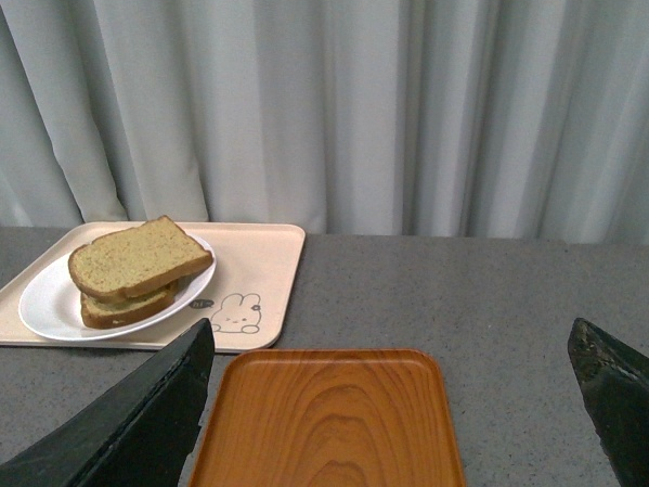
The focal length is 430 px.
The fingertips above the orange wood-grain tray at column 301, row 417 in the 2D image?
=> Yes.
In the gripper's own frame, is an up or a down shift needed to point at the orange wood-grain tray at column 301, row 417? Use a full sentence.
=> In the tool frame, pointing straight at the orange wood-grain tray at column 301, row 417 requires the gripper to move down.
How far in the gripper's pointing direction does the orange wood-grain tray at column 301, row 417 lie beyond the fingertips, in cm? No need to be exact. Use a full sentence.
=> Along the tool axis, the orange wood-grain tray at column 301, row 417 sits beyond the tool tip by 18 centimetres.
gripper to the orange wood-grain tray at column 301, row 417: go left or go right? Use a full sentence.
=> Relative to the end effector, the orange wood-grain tray at column 301, row 417 falls on the left.
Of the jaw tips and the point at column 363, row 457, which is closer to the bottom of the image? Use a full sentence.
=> The point at column 363, row 457 is closer to the bottom edge than the jaw tips.
